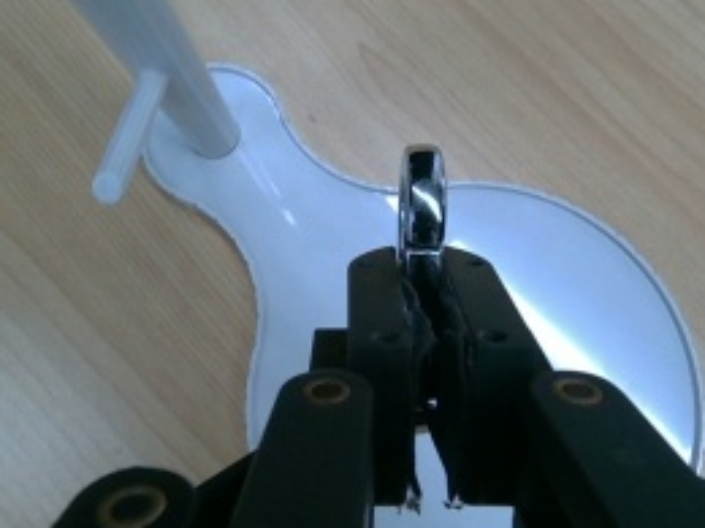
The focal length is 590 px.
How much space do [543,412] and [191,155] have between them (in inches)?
7.78

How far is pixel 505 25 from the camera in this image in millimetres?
252

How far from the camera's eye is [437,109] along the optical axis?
0.812ft

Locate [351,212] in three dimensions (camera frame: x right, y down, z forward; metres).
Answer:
(0.000, -0.020, 0.231)

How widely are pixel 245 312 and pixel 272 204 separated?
4.5 cm

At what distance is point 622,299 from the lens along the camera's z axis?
8.78 inches

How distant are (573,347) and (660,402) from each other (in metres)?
0.04

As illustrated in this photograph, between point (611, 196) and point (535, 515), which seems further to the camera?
point (611, 196)

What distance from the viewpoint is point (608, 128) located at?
9.60 inches

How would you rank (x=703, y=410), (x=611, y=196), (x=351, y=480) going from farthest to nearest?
(x=611, y=196) → (x=703, y=410) → (x=351, y=480)

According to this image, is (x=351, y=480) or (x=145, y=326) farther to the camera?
(x=145, y=326)

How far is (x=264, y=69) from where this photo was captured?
9.94 inches

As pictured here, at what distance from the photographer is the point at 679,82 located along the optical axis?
0.806 ft

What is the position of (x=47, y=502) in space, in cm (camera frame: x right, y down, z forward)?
(-11.8, 9.3, 23.0)

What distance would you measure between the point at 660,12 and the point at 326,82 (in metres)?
0.15

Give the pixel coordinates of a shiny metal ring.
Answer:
(421, 204)

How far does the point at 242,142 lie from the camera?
0.24 m

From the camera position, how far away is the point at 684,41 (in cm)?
24.8
